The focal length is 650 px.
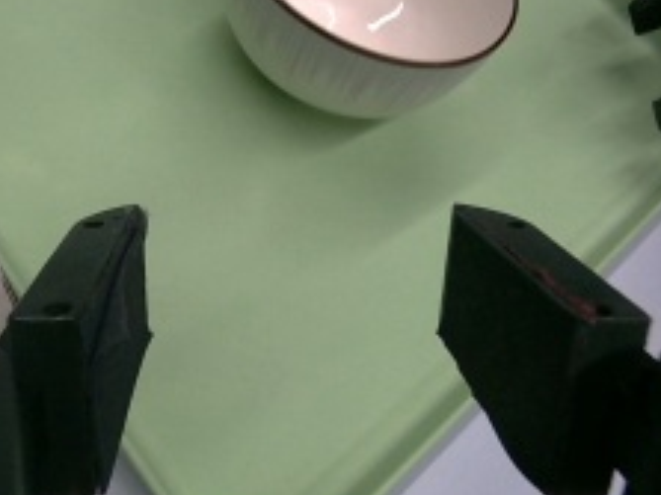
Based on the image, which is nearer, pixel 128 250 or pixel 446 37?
pixel 128 250

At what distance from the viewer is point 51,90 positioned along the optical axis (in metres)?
0.233

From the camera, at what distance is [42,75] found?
23.4 cm

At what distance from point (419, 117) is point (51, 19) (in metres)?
0.167

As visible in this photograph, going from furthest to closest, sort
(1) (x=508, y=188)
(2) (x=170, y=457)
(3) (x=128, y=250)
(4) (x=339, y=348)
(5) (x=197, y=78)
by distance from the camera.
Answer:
1. (1) (x=508, y=188)
2. (5) (x=197, y=78)
3. (4) (x=339, y=348)
4. (2) (x=170, y=457)
5. (3) (x=128, y=250)

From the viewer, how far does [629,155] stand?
0.352 m

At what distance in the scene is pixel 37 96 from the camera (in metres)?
0.230

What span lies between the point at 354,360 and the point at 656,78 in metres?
0.267

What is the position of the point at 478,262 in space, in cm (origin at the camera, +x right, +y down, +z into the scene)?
(2.1, 0.2, 9.7)

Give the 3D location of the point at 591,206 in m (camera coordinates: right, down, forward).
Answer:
(0.121, -0.020, 0.325)

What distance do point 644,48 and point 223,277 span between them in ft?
0.992

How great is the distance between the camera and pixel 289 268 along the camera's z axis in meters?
0.243

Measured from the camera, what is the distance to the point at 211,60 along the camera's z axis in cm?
27.0

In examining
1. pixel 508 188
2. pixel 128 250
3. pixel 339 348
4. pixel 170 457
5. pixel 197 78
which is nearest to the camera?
pixel 128 250

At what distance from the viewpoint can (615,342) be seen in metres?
0.077

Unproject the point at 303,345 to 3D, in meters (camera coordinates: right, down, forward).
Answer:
(-0.010, 0.035, 0.233)

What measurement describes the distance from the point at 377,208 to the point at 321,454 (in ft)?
0.338

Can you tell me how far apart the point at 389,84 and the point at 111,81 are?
0.110 meters

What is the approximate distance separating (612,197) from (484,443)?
0.497 feet

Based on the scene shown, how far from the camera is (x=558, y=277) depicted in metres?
0.086

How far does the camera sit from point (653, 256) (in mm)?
329

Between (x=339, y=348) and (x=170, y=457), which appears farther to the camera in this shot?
(x=339, y=348)

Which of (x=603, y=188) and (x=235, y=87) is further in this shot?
(x=603, y=188)
